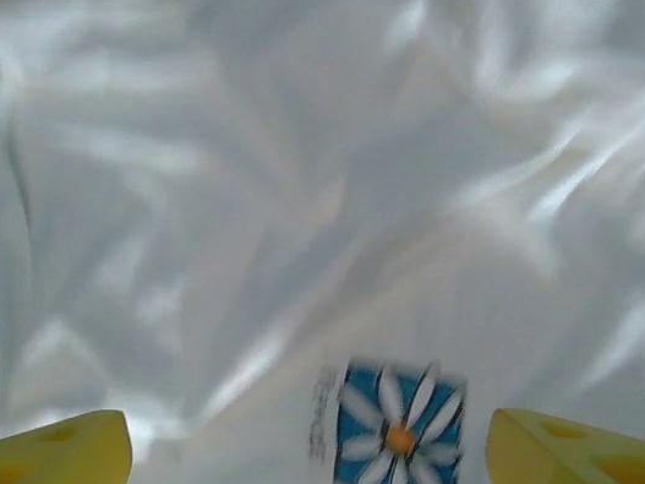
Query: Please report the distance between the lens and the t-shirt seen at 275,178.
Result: About 0.324 m.
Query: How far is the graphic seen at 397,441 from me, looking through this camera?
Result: About 0.274 m.
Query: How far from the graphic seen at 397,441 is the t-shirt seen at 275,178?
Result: About 0.181 m.
